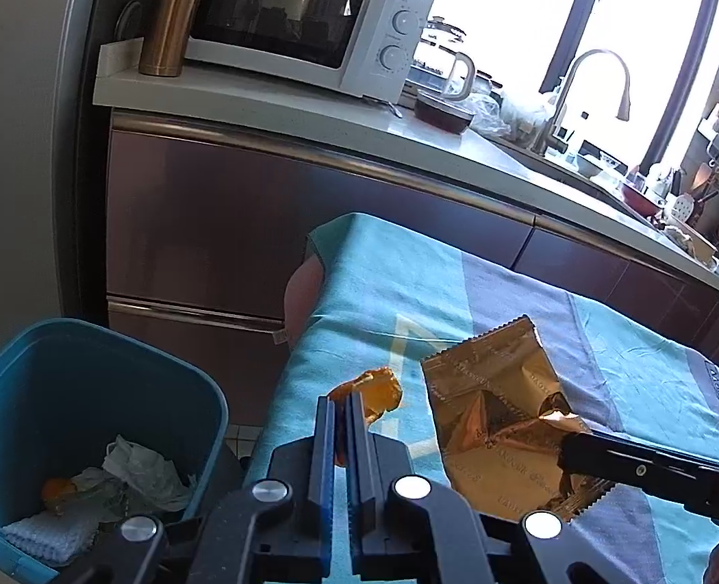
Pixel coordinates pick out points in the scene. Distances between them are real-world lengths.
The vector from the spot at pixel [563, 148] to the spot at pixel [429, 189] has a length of 83.4 cm.
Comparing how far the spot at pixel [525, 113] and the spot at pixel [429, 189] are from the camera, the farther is the spot at pixel [525, 113].
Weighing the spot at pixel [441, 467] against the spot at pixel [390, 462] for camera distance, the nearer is the spot at pixel [390, 462].
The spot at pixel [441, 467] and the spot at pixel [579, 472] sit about 9.0 cm from each other.
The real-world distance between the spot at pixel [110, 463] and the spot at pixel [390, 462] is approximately 31.2 cm.
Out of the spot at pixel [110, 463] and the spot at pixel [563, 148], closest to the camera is the spot at pixel [110, 463].
